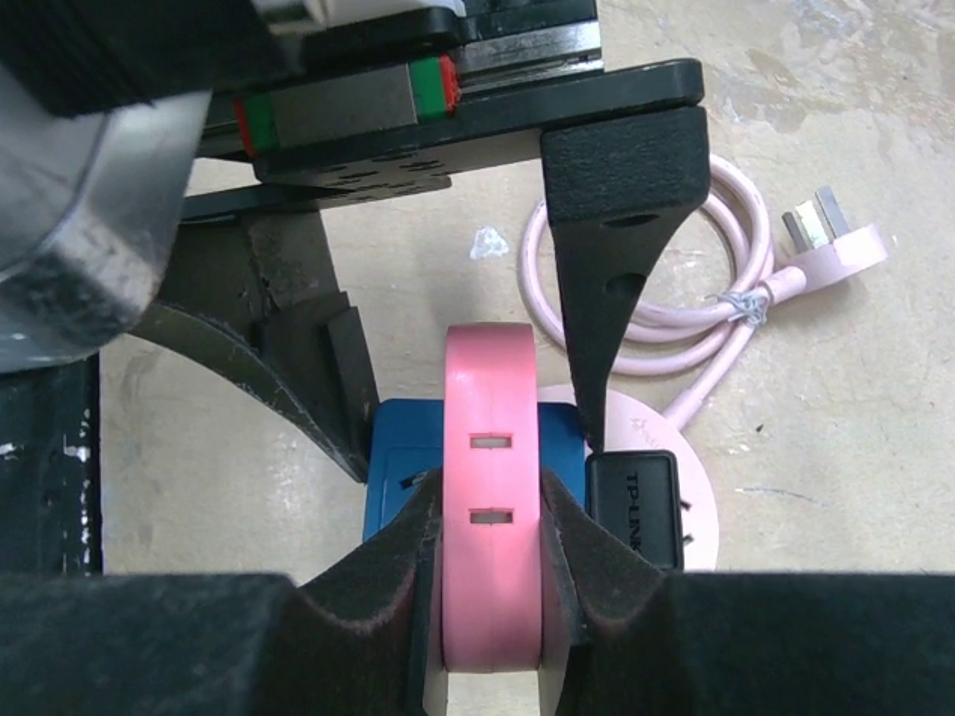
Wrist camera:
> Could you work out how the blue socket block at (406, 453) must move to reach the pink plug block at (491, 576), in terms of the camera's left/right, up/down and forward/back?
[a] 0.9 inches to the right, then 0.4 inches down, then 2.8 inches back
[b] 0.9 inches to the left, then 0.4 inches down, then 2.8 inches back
[a] 0.9 inches to the right, then 0.4 inches down, then 2.8 inches back
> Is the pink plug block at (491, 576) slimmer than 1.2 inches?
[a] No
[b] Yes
[b] Yes
